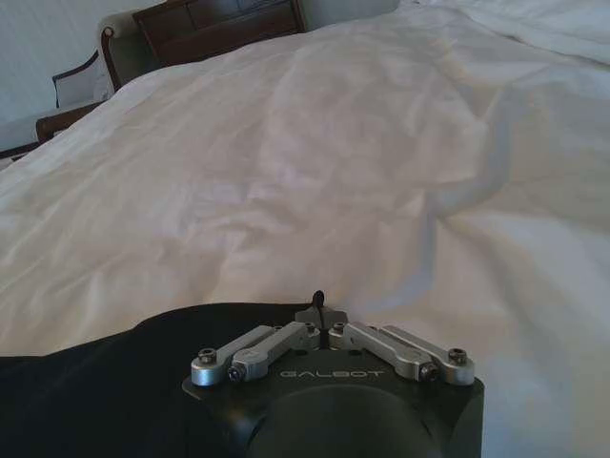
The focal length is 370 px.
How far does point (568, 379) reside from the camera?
16.6cm

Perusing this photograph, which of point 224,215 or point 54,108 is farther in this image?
point 54,108

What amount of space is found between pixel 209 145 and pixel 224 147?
34 mm

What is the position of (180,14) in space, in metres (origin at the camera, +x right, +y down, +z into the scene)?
(-0.852, -1.536, 2.624)

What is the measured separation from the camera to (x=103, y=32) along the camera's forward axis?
8.114 ft

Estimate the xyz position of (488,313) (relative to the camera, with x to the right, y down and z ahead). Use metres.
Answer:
(0.102, 0.045, 0.202)

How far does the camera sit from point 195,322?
225 mm

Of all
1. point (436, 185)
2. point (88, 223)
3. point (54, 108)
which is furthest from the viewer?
point (54, 108)

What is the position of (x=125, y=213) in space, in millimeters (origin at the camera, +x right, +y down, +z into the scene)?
(-208, -22, 441)

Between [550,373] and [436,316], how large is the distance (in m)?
0.058

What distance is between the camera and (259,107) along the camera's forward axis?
617 millimetres

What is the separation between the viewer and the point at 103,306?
1.006 feet

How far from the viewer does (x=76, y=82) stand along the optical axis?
3263mm

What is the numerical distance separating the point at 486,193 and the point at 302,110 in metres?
0.330

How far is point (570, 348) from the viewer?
174 millimetres

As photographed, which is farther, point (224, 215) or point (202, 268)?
point (224, 215)

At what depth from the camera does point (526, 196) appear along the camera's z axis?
0.865 ft

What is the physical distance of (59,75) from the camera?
334.9cm

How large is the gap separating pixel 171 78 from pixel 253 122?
0.700 meters

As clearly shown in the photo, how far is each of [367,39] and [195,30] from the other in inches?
92.24

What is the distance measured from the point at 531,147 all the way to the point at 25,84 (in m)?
4.364

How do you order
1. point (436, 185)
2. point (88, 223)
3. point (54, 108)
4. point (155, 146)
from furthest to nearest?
point (54, 108)
point (155, 146)
point (88, 223)
point (436, 185)

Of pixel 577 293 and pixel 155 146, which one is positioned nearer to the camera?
pixel 577 293
